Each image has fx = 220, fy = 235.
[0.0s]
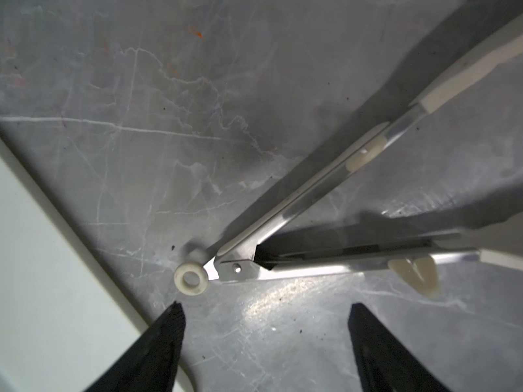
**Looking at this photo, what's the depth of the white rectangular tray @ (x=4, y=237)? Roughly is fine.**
About 0.20 m

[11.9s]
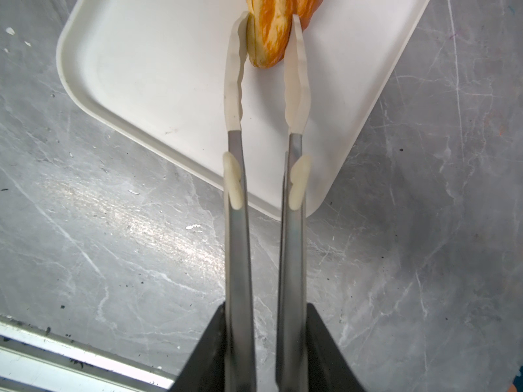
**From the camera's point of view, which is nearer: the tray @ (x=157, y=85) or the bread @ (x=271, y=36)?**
The bread

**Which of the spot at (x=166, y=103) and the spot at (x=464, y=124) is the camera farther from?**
The spot at (x=464, y=124)

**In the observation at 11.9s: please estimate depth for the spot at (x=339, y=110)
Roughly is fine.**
About 0.20 m

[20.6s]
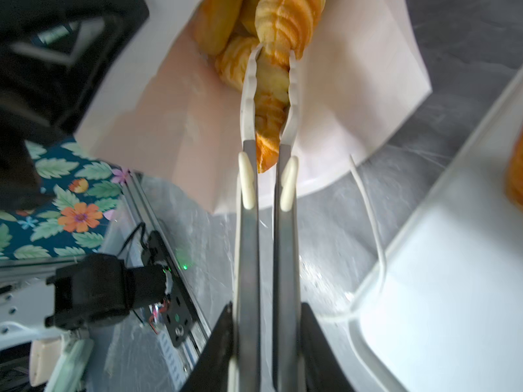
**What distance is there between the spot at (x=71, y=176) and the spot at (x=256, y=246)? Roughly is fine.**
About 0.64 m

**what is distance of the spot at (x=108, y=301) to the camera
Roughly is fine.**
About 0.30 m

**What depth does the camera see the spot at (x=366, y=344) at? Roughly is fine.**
About 0.20 m

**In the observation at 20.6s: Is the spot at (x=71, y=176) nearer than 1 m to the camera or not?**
Yes

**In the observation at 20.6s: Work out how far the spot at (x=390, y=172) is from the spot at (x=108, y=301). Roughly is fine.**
About 0.37 m

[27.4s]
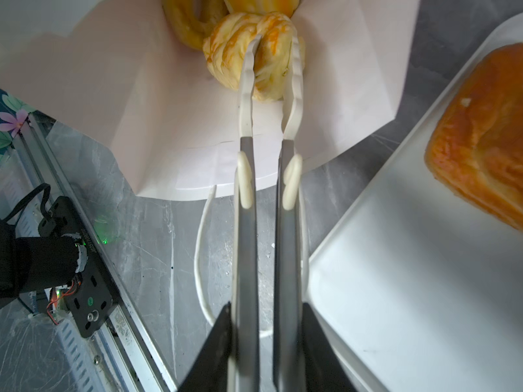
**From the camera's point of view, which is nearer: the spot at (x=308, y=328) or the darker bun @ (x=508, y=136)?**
The spot at (x=308, y=328)

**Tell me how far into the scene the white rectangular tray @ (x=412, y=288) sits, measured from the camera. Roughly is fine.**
About 0.18 m

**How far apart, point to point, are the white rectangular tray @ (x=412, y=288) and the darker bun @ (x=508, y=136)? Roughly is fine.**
About 0.12 m

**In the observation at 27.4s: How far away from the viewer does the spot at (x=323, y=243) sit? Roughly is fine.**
About 0.21 m

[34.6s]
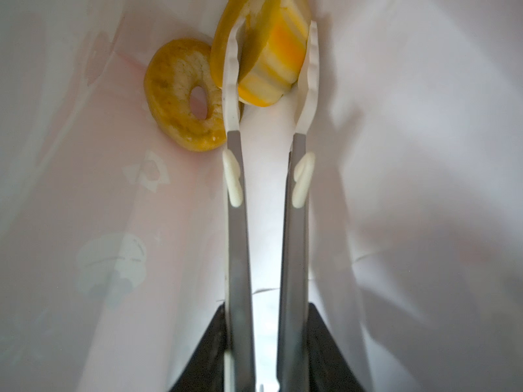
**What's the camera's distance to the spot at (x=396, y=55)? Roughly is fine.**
About 0.10 m

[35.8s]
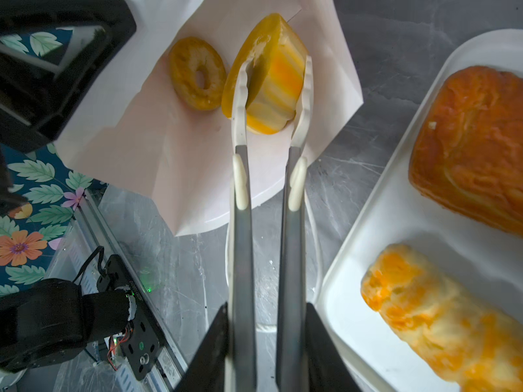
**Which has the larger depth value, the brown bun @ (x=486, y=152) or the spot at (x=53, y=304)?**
The spot at (x=53, y=304)

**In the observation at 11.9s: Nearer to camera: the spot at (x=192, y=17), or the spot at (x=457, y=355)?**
The spot at (x=192, y=17)

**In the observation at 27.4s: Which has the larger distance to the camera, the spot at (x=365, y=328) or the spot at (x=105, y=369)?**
The spot at (x=105, y=369)

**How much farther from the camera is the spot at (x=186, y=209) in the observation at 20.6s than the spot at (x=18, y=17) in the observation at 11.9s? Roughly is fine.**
0.25 m

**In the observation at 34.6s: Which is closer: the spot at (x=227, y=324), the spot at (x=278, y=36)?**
The spot at (x=227, y=324)

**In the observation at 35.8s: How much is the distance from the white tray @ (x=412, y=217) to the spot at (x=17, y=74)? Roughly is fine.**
About 0.28 m

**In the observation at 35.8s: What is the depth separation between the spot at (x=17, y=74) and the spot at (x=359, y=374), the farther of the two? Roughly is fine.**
About 0.10 m

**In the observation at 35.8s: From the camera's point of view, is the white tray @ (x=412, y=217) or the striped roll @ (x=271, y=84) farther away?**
The white tray

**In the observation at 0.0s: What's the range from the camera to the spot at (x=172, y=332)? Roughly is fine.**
About 0.09 m

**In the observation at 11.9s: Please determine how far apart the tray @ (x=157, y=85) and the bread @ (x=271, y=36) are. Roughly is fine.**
About 0.09 m

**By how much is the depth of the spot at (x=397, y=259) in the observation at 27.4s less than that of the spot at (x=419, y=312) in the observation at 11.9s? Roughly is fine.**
0.07 m

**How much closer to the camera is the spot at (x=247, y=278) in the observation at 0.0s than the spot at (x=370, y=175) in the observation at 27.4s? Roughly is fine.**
0.07 m

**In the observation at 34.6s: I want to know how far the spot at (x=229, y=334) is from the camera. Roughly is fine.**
About 0.08 m

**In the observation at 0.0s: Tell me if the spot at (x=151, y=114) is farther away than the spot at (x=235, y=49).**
Yes

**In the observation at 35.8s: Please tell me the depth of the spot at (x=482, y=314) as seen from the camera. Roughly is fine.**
About 0.14 m

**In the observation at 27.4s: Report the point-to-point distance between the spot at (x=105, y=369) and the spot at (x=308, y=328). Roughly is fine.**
About 0.34 m

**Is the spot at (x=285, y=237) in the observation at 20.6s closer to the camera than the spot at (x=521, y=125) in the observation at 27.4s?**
Yes

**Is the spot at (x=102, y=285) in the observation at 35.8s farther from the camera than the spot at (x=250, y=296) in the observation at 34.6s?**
Yes

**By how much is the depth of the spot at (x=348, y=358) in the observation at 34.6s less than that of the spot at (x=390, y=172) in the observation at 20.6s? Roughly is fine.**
0.09 m

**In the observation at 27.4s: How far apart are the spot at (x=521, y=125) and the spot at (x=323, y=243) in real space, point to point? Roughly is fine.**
About 0.15 m

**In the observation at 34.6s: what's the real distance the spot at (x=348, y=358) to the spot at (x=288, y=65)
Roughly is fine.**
About 0.16 m

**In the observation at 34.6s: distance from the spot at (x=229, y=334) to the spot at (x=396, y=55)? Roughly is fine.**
About 0.13 m

